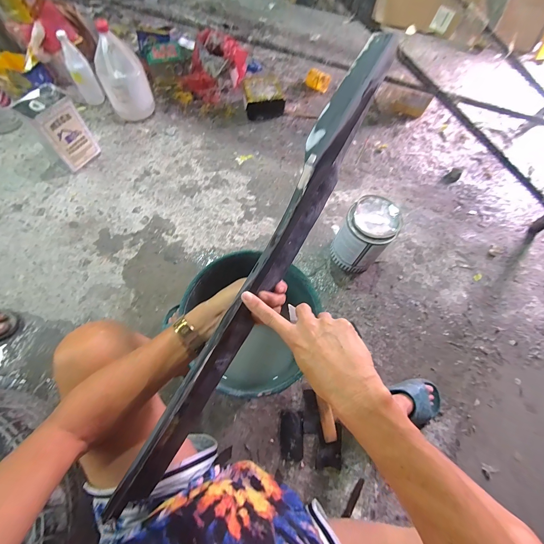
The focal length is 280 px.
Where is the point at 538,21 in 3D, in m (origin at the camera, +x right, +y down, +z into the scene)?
(1.454, -1.365, 1.502)

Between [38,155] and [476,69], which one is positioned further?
[476,69]

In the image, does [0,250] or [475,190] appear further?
[475,190]

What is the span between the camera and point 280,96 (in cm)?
121.0

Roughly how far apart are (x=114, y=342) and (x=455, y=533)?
0.448 m

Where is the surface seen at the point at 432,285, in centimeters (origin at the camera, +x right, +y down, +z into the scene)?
(57.6, 5.0, 99.1)

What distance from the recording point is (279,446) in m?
0.765

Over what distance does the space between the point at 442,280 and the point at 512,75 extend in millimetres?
1142

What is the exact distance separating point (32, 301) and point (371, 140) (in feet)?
4.746

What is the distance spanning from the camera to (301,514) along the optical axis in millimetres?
445

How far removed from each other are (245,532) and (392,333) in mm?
725

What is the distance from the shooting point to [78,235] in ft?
3.206

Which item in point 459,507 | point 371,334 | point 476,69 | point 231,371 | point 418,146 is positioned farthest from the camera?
point 476,69

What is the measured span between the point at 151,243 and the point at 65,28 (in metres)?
1.000

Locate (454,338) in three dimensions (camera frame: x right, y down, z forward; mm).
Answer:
(615, 223, 929)

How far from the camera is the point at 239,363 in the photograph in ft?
2.496

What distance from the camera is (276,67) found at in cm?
142.8

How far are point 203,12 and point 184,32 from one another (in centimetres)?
24.3

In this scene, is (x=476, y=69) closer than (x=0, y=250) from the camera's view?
No

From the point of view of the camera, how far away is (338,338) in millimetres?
296

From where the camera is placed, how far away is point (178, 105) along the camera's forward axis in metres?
1.269

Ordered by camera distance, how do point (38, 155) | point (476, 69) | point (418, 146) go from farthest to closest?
1. point (476, 69)
2. point (418, 146)
3. point (38, 155)

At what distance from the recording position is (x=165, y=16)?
122.4 cm
